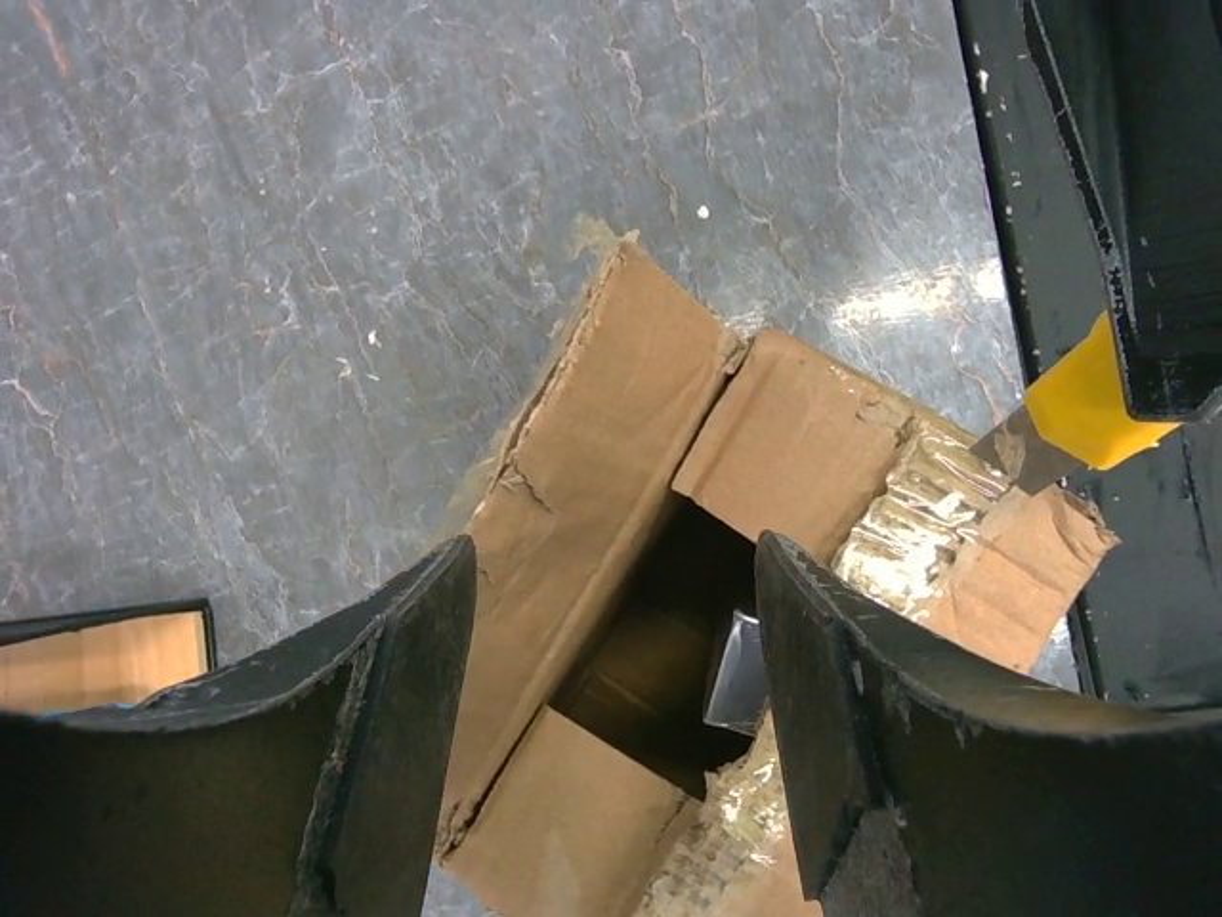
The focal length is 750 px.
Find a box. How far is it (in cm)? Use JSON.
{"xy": [673, 440], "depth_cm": 19.2}
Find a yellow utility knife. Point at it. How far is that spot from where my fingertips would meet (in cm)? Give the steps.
Where the fingertips would meet: at (614, 555), depth ≈ 14.9 cm
Yellow utility knife: at (1072, 425), depth ≈ 14.7 cm
Ahead = object depth − fingertip depth = 14.7 − 14.9 = -0.2 cm
Right of the fingertips ≈ 9.1 cm
Down from the fingertips ≈ -2.6 cm
Total distance = √(ahead² + right² + down²) = √((-0.2)² + 9.1² + (-2.6)²) = 9.5 cm
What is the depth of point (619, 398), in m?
0.175
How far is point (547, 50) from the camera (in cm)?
43.2
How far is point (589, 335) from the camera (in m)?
0.164
